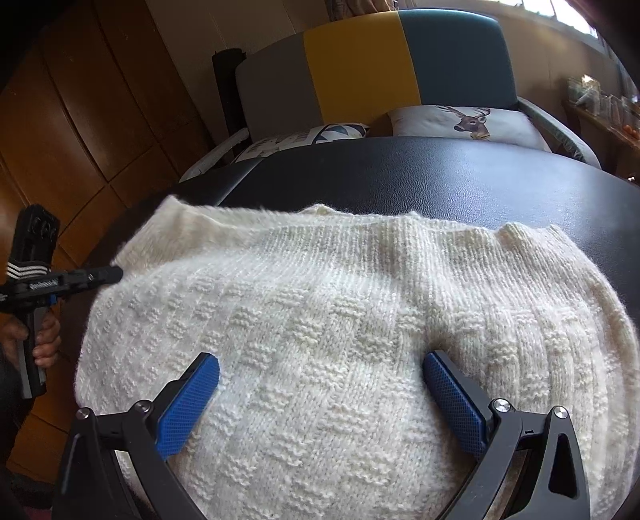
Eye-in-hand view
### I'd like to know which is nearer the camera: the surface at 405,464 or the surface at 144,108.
The surface at 405,464

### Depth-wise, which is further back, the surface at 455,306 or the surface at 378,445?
The surface at 455,306

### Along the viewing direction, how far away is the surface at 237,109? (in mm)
987 millimetres

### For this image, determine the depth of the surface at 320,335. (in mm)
116 millimetres

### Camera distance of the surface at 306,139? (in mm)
709 millimetres

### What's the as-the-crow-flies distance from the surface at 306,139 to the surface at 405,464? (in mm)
831 millimetres

